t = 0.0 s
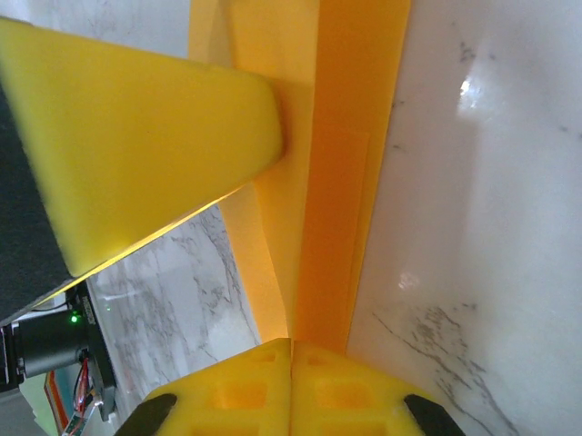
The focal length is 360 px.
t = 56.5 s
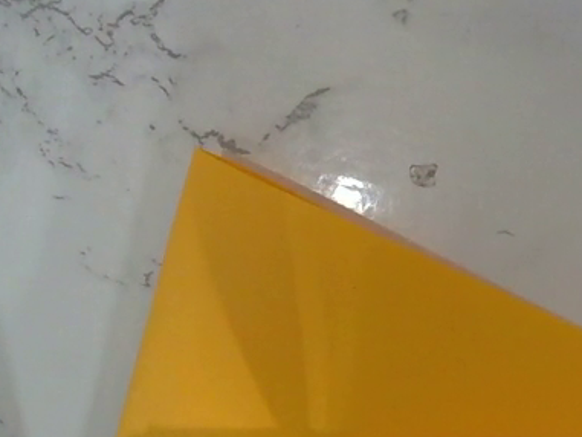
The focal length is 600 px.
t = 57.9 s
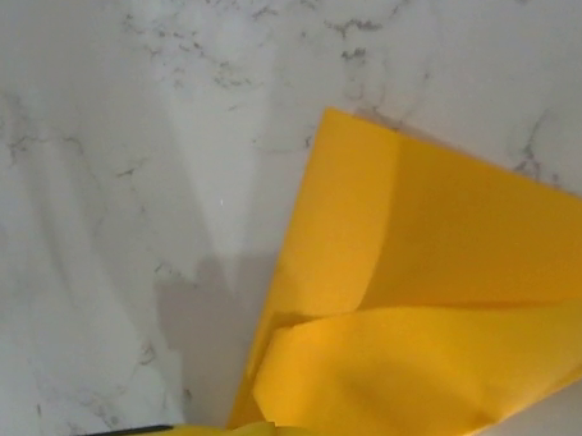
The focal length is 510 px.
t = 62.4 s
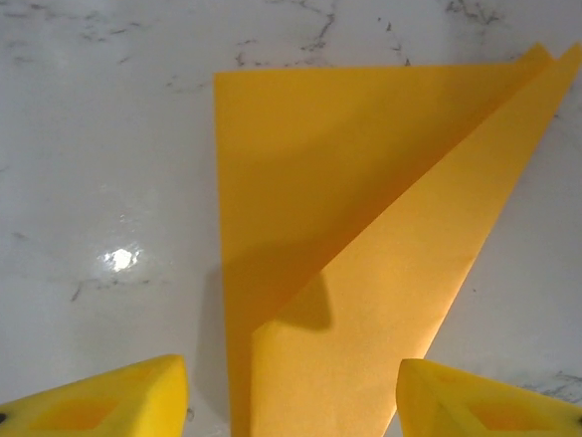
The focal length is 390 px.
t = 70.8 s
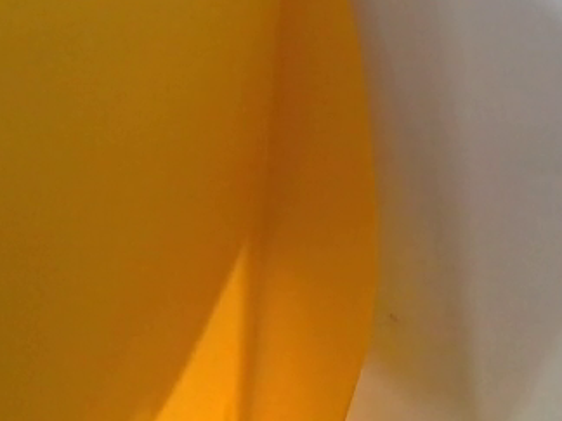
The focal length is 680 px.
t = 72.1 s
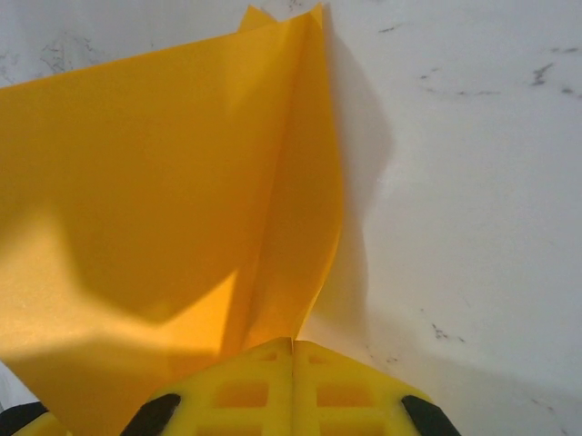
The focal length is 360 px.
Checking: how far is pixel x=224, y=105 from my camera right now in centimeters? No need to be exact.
About 8cm.

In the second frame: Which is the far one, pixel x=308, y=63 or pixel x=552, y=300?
Pixel x=308, y=63.

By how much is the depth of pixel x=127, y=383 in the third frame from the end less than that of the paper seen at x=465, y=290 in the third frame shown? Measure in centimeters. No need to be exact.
3cm.

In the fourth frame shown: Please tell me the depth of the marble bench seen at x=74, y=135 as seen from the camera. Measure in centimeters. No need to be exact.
About 11cm.

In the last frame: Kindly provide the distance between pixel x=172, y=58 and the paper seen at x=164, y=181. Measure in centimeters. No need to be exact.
About 3cm.

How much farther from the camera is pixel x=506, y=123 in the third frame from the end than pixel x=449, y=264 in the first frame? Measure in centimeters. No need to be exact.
4cm.

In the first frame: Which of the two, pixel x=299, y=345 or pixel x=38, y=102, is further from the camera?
Pixel x=299, y=345.

